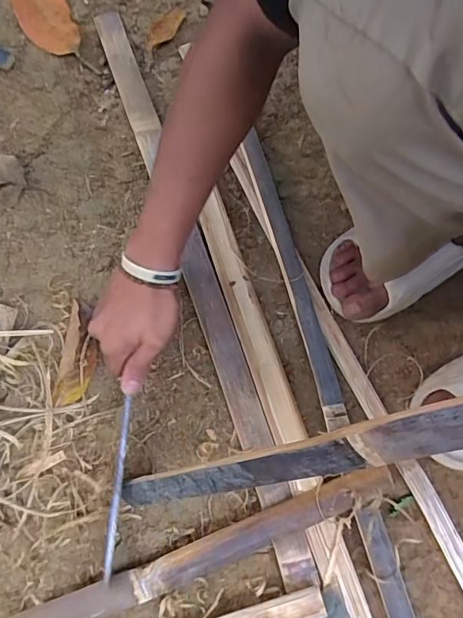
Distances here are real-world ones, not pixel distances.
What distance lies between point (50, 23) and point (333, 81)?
57.9 centimetres

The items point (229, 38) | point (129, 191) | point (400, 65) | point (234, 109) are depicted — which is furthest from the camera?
point (129, 191)

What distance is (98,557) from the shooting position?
471 mm

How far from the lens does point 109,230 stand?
0.559 m

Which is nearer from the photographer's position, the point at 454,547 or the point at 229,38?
the point at 229,38

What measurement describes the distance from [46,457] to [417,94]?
0.478 metres

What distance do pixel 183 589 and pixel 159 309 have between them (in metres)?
0.284

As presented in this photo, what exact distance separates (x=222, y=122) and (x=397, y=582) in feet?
1.534

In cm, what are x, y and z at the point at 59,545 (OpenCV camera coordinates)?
(-17.5, 24.2, 47.2)

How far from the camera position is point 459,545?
47.7cm

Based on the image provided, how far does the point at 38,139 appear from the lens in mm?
584

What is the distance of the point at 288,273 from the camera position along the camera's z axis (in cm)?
52.4

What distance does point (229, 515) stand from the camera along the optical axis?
487mm

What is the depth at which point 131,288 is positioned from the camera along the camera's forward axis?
0.448 m

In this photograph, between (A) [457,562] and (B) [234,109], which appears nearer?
(B) [234,109]

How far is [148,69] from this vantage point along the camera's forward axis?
0.619 meters

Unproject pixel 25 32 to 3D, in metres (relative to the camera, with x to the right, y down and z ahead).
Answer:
(-0.276, -0.370, 0.615)

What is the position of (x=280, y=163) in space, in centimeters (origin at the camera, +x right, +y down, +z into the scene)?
(6.2, -18.6, 58.4)

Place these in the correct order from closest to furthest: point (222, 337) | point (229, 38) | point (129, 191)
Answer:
point (229, 38), point (222, 337), point (129, 191)

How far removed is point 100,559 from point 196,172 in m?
0.395

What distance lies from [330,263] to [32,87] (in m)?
0.447

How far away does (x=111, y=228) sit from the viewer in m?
0.559
